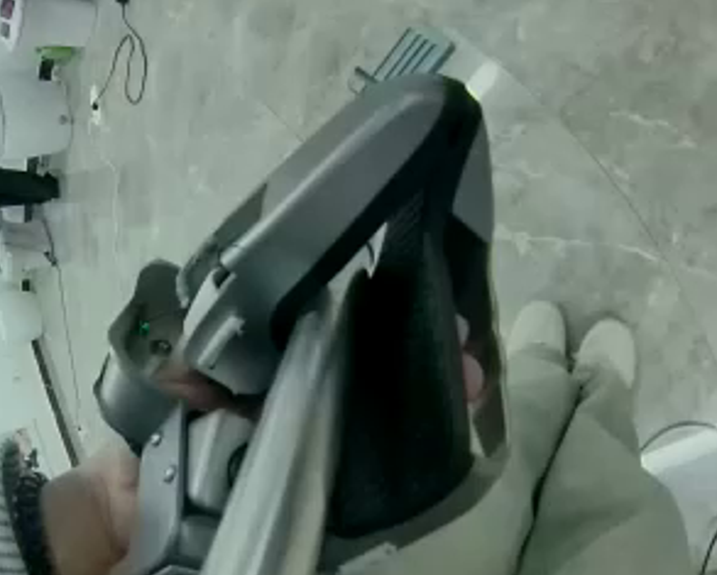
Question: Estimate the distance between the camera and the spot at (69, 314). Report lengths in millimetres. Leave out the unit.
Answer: 2272

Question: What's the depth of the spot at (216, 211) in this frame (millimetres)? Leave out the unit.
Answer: 1176

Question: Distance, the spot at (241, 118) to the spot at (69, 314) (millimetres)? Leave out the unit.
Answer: 2262

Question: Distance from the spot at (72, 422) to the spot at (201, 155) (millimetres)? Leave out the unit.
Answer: 3062

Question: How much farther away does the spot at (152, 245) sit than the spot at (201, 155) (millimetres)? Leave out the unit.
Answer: 244

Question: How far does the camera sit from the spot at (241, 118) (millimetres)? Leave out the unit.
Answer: 1075

